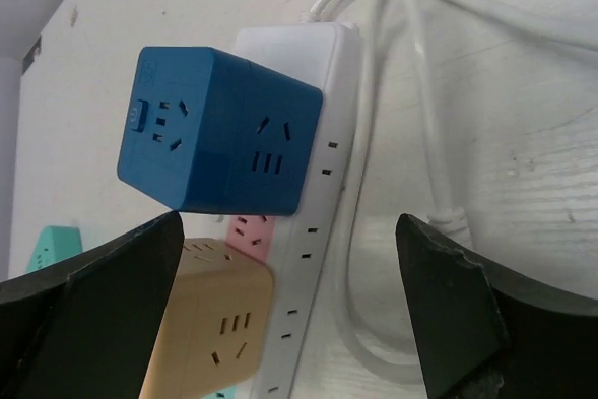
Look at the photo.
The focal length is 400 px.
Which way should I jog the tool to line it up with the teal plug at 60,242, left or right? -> left
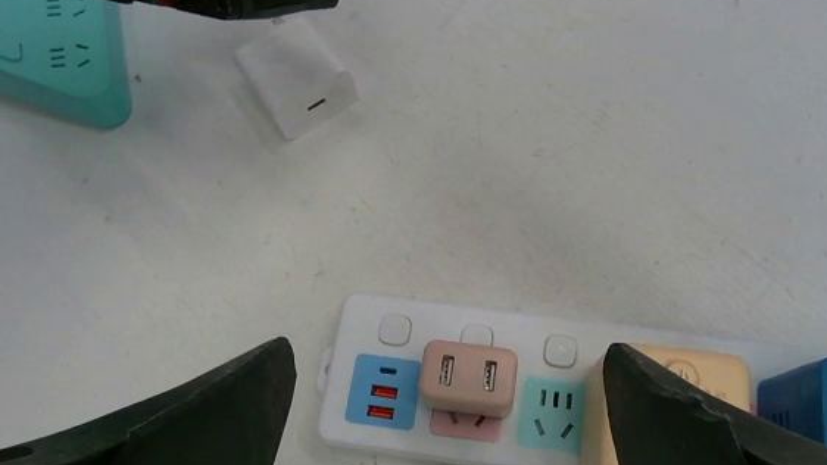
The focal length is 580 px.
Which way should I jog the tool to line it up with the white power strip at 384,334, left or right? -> left
